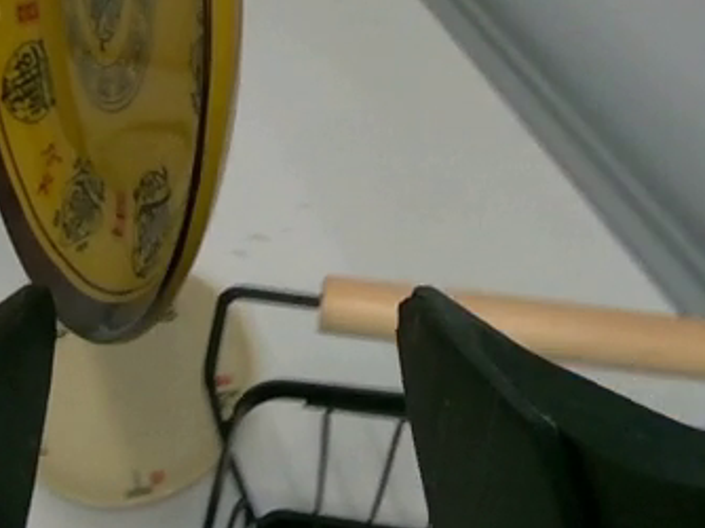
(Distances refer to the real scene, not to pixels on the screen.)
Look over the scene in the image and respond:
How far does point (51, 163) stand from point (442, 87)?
1.523ft

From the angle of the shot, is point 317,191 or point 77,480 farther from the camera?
point 317,191

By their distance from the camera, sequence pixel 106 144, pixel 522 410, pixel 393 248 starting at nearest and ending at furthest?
pixel 522 410 < pixel 106 144 < pixel 393 248

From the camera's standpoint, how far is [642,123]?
618 mm

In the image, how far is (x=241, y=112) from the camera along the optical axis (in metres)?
0.61

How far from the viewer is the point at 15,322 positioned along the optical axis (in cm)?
12.0

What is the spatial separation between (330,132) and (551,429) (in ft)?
1.73

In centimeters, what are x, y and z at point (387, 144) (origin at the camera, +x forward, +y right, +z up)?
(60.0, 2.4, 8.6)

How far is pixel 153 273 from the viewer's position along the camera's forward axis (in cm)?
15.9

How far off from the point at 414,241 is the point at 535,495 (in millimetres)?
468

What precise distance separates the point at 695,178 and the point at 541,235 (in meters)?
0.12

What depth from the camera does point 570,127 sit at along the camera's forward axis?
2.104ft

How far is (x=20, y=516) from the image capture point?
0.398 ft

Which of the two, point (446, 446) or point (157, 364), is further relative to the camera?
point (157, 364)

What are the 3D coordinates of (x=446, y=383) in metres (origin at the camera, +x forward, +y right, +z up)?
(0.122, 0.013, -0.017)

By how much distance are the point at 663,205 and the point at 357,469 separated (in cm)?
29.7

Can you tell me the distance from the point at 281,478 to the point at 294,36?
13.98 inches

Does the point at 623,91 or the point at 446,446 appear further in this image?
the point at 623,91

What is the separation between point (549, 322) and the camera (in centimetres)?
26.5

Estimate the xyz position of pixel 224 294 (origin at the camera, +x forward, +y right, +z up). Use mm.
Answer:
(523, -81, -19)

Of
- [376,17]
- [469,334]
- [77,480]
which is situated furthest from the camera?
[376,17]

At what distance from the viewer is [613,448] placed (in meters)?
0.08

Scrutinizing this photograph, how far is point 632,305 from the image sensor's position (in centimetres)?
54.0
